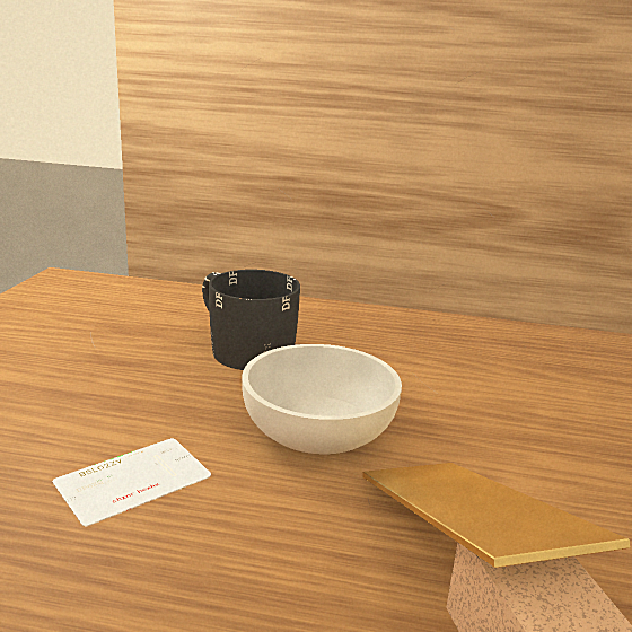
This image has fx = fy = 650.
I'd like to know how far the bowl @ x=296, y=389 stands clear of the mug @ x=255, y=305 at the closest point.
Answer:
4 centimeters
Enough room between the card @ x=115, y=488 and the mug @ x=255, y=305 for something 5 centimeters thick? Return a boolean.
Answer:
true
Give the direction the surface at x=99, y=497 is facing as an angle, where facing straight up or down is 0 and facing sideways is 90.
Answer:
0 degrees
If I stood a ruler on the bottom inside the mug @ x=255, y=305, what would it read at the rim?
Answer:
6 centimeters
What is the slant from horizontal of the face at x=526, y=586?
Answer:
0 degrees
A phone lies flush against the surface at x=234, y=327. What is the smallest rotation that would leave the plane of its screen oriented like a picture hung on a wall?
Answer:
2 degrees
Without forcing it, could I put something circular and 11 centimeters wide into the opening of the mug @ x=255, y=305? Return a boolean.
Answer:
false
